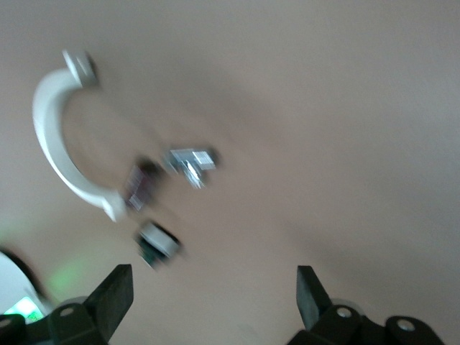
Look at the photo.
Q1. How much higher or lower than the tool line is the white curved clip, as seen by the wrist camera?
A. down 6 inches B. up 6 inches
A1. B.

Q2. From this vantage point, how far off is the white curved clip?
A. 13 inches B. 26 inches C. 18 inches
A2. A.

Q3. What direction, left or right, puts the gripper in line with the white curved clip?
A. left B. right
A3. A.

